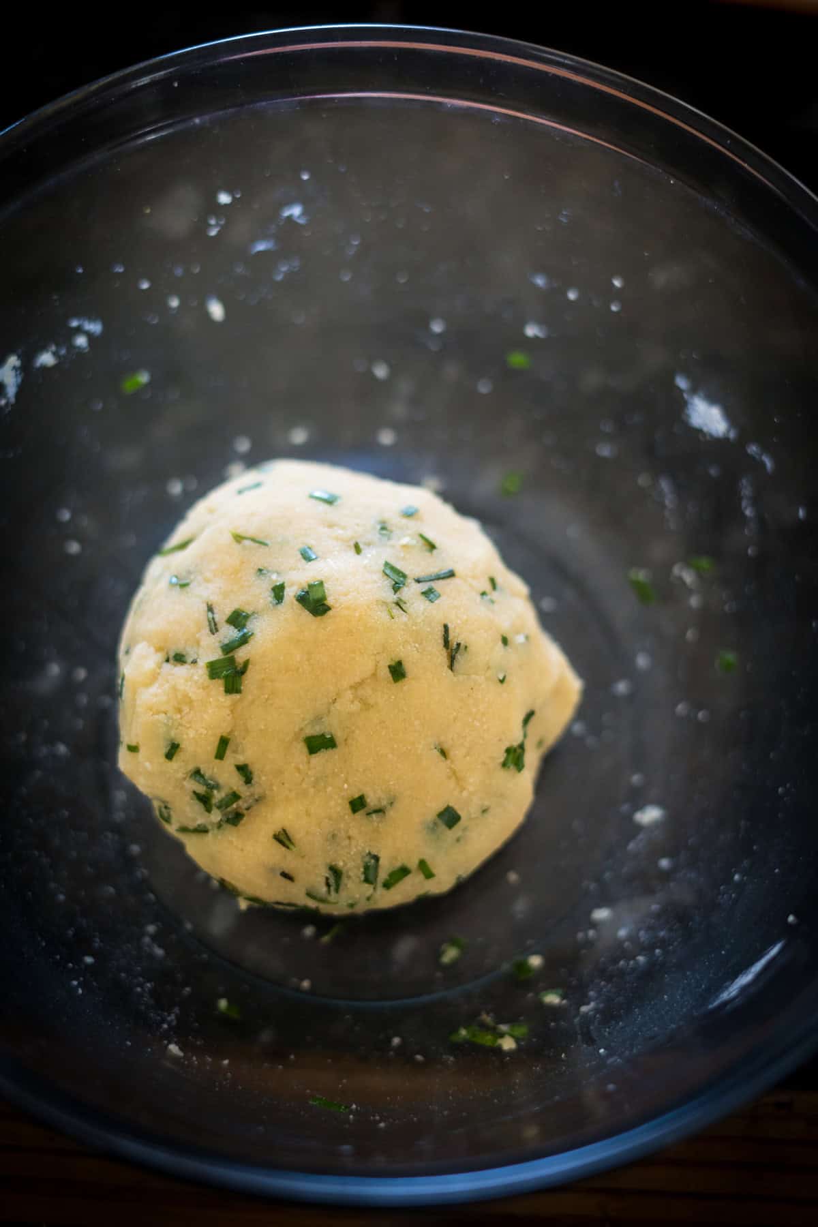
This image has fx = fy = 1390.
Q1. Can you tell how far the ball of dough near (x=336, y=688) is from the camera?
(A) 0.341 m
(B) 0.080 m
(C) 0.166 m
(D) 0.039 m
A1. (A)

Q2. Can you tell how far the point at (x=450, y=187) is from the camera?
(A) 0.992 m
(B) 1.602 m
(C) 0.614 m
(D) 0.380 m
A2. (D)

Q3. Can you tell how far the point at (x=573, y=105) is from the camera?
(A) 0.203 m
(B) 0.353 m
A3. (B)

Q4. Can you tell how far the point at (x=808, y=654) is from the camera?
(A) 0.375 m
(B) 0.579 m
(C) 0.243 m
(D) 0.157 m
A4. (A)

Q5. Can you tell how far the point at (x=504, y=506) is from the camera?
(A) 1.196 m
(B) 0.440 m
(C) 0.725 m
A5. (B)

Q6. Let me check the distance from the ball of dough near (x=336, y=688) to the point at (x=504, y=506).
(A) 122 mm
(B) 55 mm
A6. (A)

